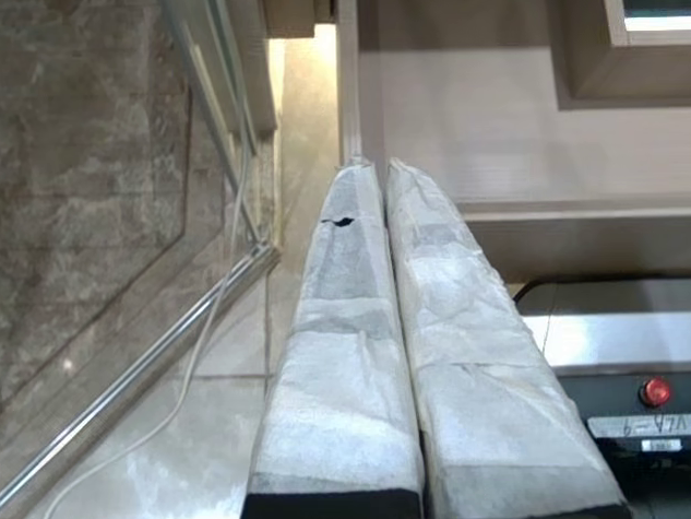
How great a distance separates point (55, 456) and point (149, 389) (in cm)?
13.9

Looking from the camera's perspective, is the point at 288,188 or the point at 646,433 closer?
the point at 646,433

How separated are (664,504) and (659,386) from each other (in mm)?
127

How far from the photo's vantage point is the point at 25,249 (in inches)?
38.09

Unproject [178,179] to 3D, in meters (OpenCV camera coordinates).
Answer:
(-0.247, -0.115, 1.019)

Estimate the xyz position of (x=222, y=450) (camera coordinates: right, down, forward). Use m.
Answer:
(-0.164, 0.248, 0.927)

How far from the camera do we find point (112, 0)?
108.9 centimetres

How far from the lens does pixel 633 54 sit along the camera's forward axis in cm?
70.6

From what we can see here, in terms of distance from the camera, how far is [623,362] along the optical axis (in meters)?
0.75

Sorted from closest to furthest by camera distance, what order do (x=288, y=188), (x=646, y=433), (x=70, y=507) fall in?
(x=646, y=433), (x=70, y=507), (x=288, y=188)

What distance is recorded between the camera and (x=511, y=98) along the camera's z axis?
0.80 m

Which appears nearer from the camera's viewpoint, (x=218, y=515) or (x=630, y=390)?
(x=630, y=390)

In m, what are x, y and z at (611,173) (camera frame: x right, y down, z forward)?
(0.290, -0.095, 0.789)

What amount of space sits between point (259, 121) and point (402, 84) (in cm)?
25.4

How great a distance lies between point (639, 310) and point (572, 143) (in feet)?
0.64

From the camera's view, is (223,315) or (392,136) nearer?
(392,136)

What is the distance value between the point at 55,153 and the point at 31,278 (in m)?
0.19

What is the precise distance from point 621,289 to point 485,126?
0.23 m

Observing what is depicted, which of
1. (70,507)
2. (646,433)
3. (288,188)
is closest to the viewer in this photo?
(646,433)

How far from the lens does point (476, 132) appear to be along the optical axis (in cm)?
79.2

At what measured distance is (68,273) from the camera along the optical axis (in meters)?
0.96

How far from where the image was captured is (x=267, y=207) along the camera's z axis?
3.293 feet

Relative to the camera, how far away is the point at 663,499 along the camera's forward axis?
0.76 m
